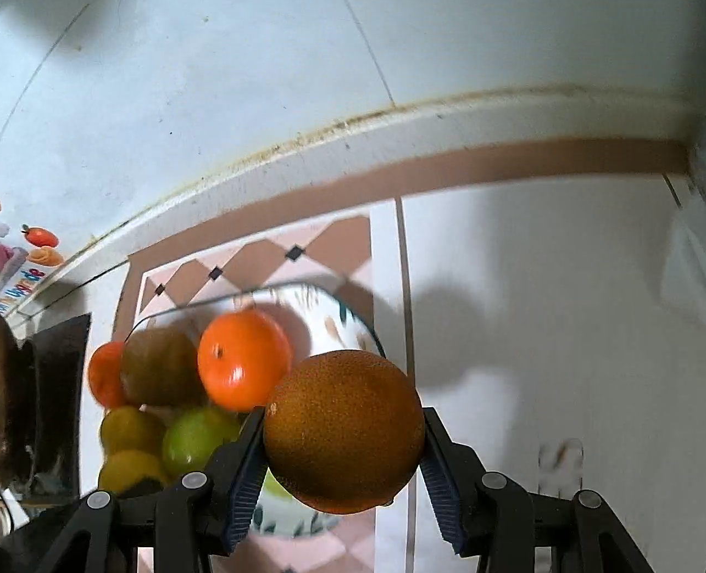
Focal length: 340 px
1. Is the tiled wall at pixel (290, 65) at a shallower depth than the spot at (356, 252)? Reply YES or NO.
YES.
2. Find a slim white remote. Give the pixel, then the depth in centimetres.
Not visible.
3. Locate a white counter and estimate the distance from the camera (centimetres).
(538, 340), 17.5 centimeters
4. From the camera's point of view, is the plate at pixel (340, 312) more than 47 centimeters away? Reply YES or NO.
NO.
